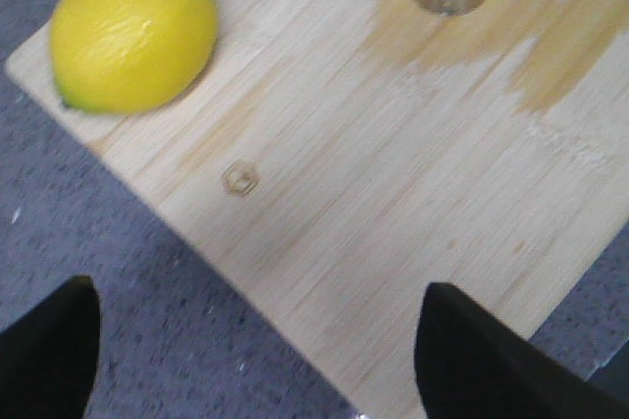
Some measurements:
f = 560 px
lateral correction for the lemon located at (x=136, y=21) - left by 5cm
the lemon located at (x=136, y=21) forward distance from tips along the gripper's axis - 14cm
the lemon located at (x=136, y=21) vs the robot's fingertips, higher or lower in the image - higher
